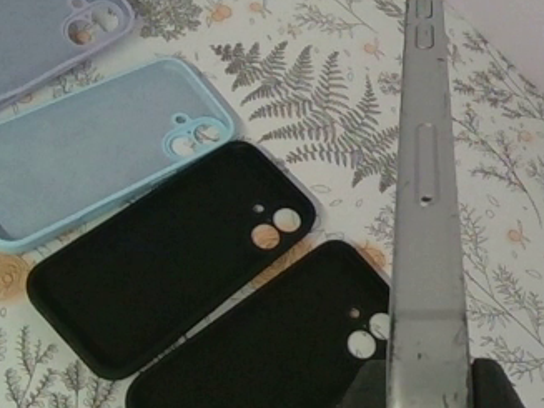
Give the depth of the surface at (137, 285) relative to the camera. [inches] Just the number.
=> 16.0
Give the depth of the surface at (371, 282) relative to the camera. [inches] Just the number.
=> 16.9
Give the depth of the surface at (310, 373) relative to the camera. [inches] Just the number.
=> 15.7
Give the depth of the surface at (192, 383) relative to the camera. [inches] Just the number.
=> 15.2
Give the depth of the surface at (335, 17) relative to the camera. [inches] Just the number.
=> 21.3
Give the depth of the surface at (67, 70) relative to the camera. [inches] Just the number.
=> 18.8
